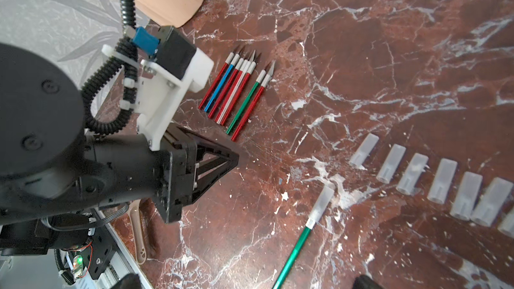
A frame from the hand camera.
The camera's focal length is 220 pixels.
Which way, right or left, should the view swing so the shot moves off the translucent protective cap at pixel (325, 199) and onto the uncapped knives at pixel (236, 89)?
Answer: left
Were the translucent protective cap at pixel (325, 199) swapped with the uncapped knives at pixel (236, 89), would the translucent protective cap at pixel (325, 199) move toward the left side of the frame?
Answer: yes
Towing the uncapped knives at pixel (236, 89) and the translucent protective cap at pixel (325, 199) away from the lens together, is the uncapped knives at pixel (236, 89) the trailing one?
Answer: no
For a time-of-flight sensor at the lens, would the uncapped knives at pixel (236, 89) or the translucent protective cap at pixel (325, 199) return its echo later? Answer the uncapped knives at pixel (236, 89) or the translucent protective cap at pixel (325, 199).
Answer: the uncapped knives
